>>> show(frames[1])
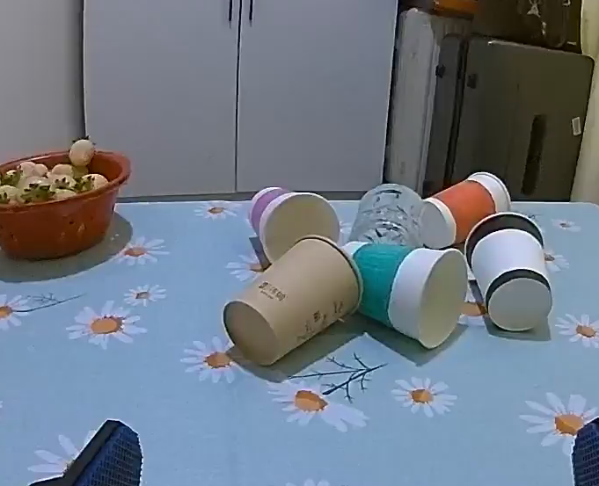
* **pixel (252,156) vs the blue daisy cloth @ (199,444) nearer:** blue daisy cloth @ (199,444)
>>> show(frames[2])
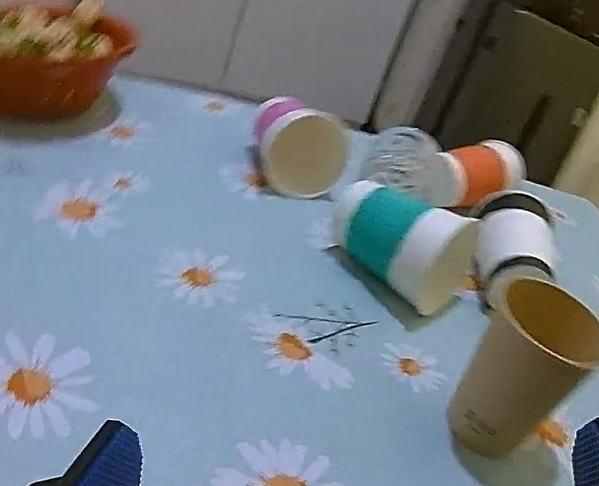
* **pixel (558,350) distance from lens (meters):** 0.3
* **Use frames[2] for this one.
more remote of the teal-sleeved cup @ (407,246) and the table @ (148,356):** teal-sleeved cup
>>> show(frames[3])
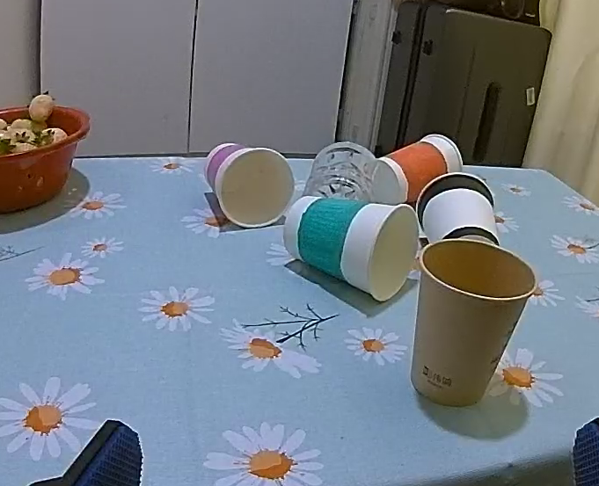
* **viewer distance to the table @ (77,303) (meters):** 0.4
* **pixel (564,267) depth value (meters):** 0.5
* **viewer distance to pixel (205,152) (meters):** 1.8
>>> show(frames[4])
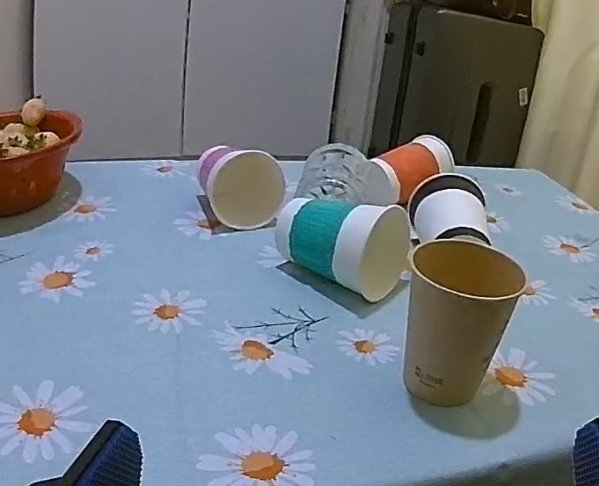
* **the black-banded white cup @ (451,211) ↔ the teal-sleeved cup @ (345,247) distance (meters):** 0.1
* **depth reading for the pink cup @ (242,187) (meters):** 0.5
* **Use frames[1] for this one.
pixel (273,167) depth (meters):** 1.8
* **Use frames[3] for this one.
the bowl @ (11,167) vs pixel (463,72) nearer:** bowl @ (11,167)
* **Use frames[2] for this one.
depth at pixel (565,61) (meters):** 1.2
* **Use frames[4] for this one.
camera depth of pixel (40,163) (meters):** 0.5
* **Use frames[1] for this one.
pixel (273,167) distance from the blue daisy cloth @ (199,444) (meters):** 1.6
